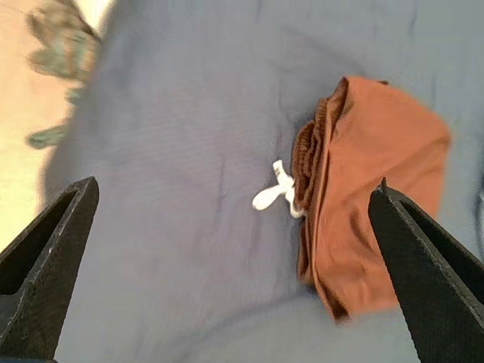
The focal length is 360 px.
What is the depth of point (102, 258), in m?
0.373
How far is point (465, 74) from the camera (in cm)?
60.7
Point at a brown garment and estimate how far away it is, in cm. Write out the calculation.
Location: (373, 137)
Edge pixels: (339, 319), (383, 83)
Span in the image = √((383 - 339)² + (319 - 83)²) = 240 px
Real span ≈ 29.4 cm
Distance = focal length · real span / span in the image = 360 · 29.4 / 240 = 44.1 cm
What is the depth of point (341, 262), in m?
0.442
